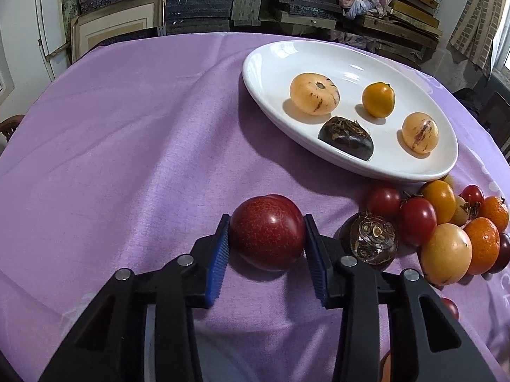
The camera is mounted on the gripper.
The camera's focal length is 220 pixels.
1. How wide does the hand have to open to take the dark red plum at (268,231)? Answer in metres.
0.038
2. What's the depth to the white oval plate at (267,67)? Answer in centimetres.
22.9
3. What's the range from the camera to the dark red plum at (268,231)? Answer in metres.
0.094
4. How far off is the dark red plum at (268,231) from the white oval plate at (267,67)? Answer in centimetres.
19.5
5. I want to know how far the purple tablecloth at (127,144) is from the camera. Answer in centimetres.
16.2
